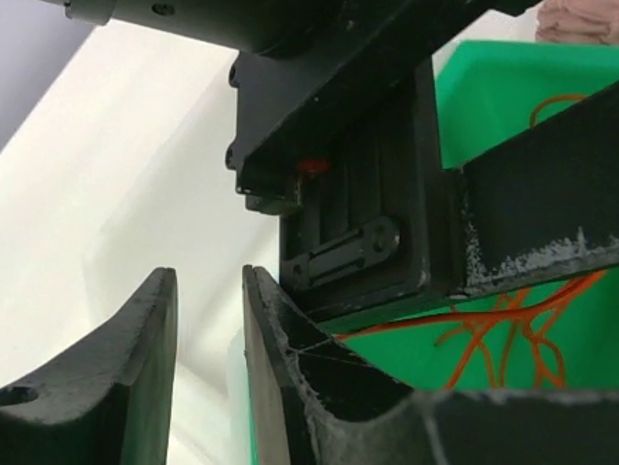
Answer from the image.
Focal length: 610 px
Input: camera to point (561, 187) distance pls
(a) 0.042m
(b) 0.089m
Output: b
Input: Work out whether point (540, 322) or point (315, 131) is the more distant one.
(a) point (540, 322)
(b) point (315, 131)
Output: a
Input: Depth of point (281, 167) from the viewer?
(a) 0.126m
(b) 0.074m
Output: a
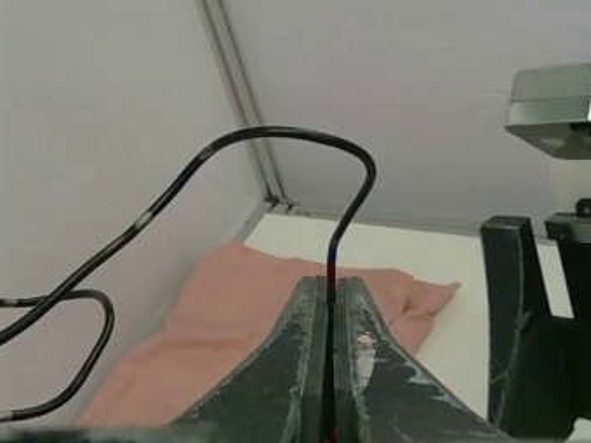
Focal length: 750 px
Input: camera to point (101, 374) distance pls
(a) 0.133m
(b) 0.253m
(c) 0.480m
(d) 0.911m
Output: d
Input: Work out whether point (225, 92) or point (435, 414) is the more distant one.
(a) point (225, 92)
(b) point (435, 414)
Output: a
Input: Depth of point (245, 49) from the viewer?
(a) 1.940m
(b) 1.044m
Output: b
